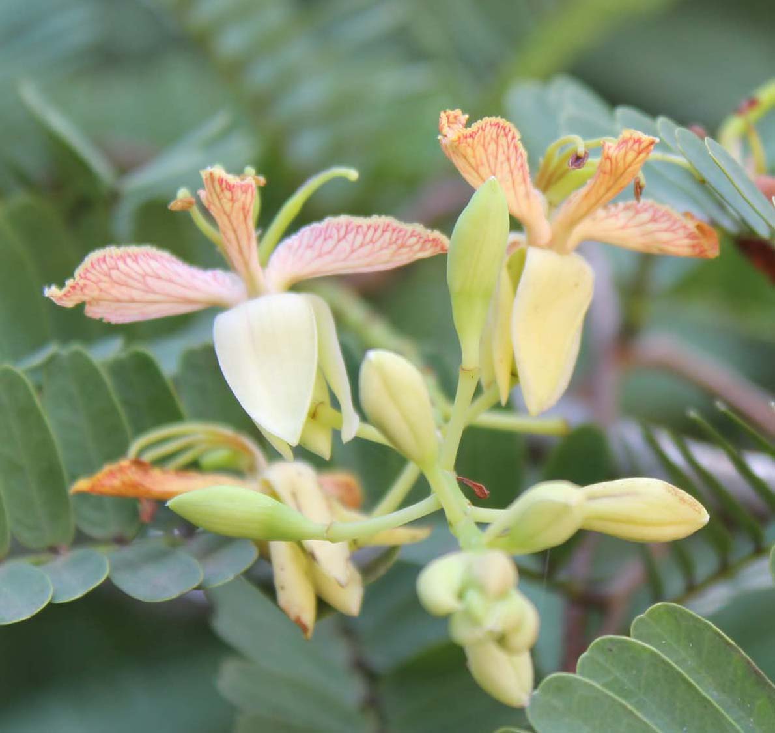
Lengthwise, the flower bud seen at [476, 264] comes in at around one centimetre.
